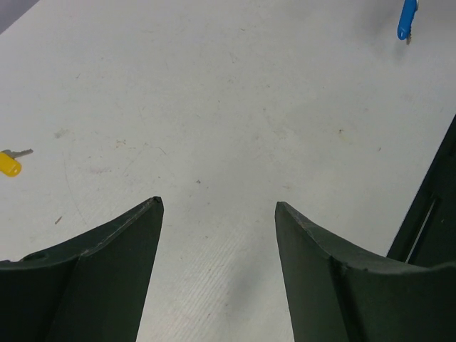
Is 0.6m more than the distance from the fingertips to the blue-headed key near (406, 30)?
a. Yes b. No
a. Yes
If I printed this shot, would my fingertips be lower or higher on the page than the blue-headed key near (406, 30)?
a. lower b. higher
a. lower
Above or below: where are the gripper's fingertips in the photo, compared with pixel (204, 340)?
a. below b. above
b. above
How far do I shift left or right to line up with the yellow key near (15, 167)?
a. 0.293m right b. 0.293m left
b. 0.293m left
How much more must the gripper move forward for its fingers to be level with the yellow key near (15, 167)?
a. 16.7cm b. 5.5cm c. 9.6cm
a. 16.7cm
